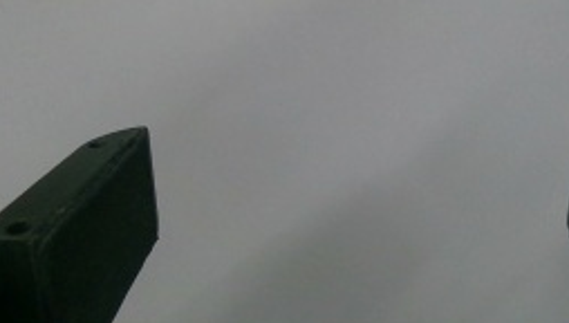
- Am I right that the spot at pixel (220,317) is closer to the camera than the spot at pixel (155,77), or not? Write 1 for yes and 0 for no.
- 1
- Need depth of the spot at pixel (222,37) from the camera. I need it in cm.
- 18.2 centimetres
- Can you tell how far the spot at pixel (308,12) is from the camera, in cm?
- 18.0 centimetres
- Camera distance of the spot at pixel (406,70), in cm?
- 16.2 centimetres
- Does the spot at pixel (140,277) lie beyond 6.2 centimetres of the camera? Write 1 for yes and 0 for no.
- 1
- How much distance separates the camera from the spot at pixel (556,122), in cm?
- 14.5 centimetres
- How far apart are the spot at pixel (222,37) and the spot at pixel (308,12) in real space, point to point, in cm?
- 3.3 centimetres
